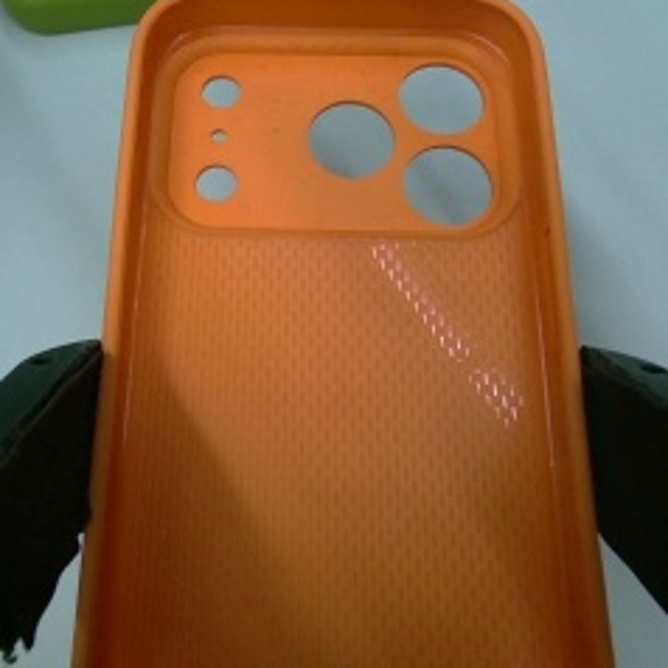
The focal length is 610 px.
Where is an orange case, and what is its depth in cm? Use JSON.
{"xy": [343, 498], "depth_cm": 8.4}
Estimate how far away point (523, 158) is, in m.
0.10
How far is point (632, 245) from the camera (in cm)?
16.8
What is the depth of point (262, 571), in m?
0.08
